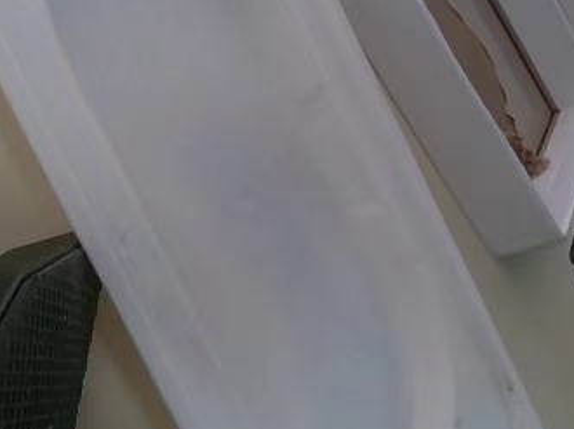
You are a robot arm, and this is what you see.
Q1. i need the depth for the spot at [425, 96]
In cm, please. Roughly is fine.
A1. Approx. 19 centimetres.

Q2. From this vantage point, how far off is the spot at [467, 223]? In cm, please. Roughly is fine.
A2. Approx. 21 centimetres.

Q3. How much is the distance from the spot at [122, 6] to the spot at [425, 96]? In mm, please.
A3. Approx. 93 millimetres.

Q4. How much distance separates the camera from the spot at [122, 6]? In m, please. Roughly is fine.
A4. Approx. 0.12 metres.

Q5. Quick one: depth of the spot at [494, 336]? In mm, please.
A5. Approx. 167 millimetres.

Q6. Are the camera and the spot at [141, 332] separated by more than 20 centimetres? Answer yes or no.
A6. No.

